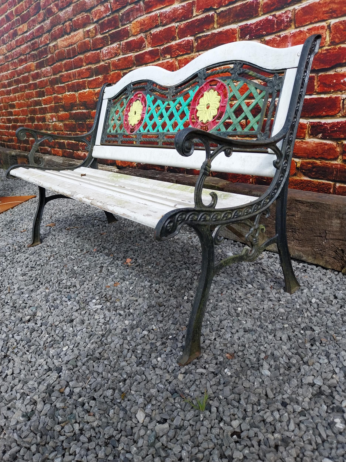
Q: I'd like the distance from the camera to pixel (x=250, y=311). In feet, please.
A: 5.0ft
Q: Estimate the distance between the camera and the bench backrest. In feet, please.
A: 5.6ft
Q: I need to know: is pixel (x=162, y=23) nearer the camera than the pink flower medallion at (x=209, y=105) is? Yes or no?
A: No
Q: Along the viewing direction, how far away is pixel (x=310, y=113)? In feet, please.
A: 5.7ft
